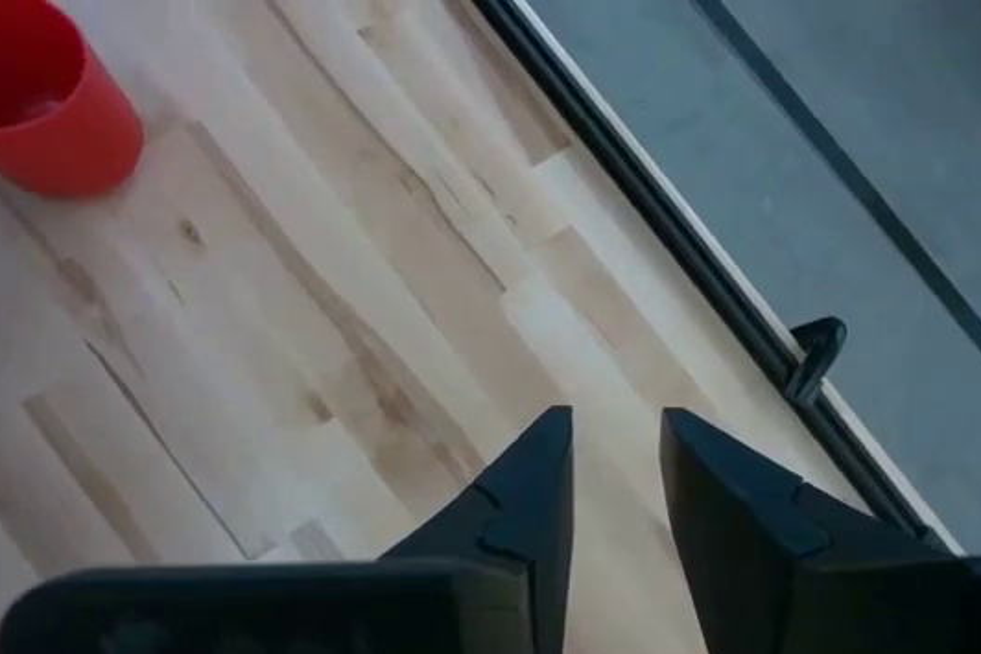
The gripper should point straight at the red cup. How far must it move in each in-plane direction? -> left by 27.8 centimeters / up by 5.0 centimeters
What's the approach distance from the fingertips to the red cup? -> 23.4 centimeters
